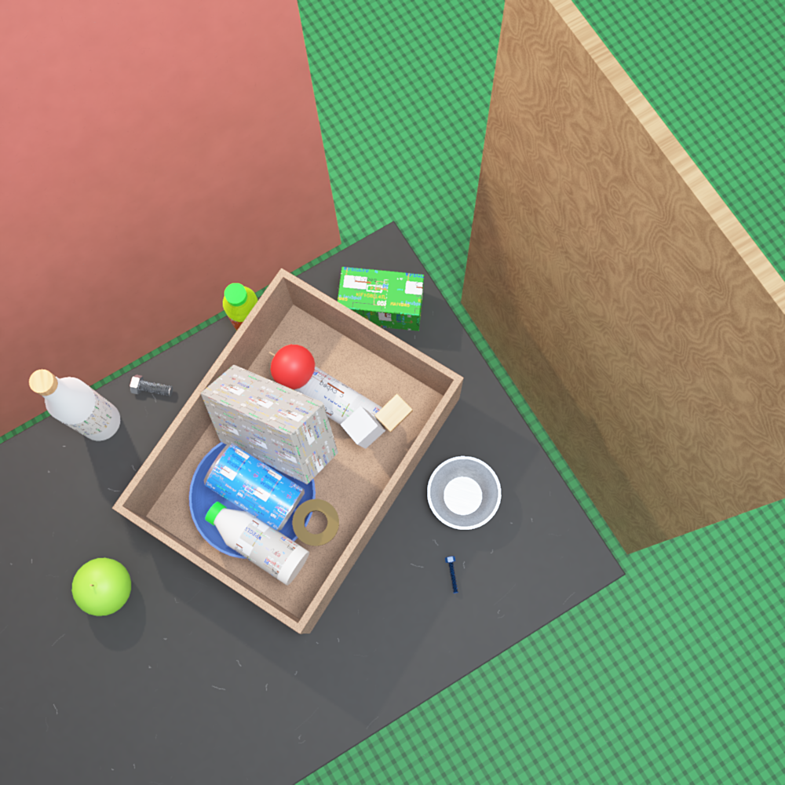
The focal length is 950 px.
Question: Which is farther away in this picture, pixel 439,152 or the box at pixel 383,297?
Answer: Pixel 439,152.

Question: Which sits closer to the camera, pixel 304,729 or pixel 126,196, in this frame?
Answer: Pixel 304,729.

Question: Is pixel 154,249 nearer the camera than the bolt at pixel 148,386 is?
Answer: No.

